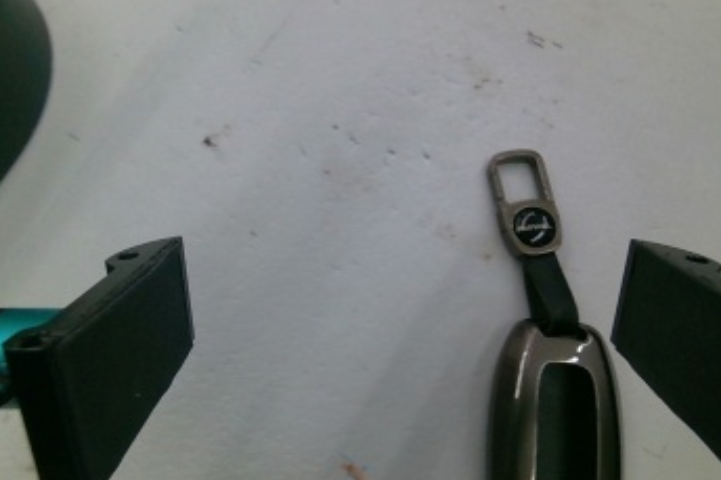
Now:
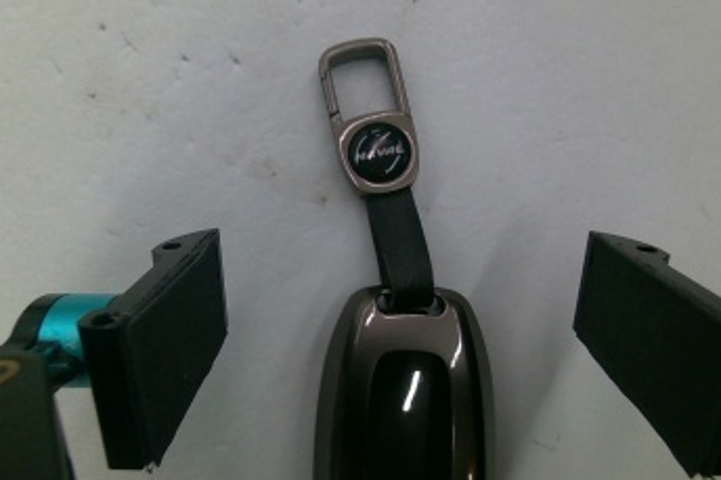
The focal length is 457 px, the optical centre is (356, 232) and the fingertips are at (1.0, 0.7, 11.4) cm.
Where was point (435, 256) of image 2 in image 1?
[577, 301]
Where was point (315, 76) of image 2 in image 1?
[482, 171]
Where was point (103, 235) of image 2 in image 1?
[329, 269]
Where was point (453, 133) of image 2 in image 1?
[581, 217]
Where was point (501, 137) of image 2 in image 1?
[615, 223]
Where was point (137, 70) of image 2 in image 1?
[358, 157]
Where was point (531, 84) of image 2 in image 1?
[634, 188]
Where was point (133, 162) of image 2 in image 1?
[352, 219]
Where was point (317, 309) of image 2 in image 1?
[483, 334]
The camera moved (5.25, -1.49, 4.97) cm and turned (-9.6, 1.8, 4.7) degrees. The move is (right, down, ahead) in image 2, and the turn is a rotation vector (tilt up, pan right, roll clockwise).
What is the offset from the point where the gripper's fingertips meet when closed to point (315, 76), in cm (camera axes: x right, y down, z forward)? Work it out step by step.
Match in image 1: (482, 171)
Lens distortion: small
With the camera's turn undone = (482, 171) rotated by (9.6, -1.8, -4.7) degrees = (463, 81)
Disparity in x = 463 - 315 = 148 px
Pixels from centre = 463 - 356 = 107 px
Depth = (focal length · move right - pixels from centre · move ahead) / disparity = (457 · 5.25 - 107 · 4.97) / 148 = (2399.25 - 531.79) / 148 = 1867.46 / 148 = 12.6 cm
Right of the camera = (x - centre x) · depth / focal length = (315 - 356) · 12.6 / 457 = -1.1 cm
Down from the camera = (y - centre y) · depth / focal length = (76 - 232) · 12.6 / 457 = -4.3 cm
Offset = (right, down, depth) - fingertips = (-1.1, -4.3, 12.6) - (1.0, 0.7, 11.4) = (-2.1, -5.0, 1.2) cm
Between the fingers? no
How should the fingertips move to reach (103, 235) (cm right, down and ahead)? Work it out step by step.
Match in image 1: (329, 269)
Lens distortion: small
With the camera's turn undone = (329, 269) rotated by (9.6, -1.8, -4.7) degrees = (315, 195)
Disparity in x = 315 - 103 = 212 px
Pixels from centre = 315 - 356 = -41 px
Depth = (focal length · move right - pixels from centre · move ahead) / disparity = (457 · 5.25 - (-41) · 4.97) / 212 = (2399.25 - (-203.77)) / 212 = 2603.02 / 212 = 12.3 cm
Right of the camera = (x - centre x) · depth / focal length = (103 - 356) · 12.3 / 457 = -6.8 cm
Down from the camera = (y - centre y) · depth / focal length = (235 - 232) · 12.3 / 457 = 0.1 cm
Offset = (right, down, depth) - fingertips = (-6.8, 0.1, 12.3) - (1.0, 0.7, 11.4) = (-7.8, -0.6, 0.9) cm
Between the fingers? no
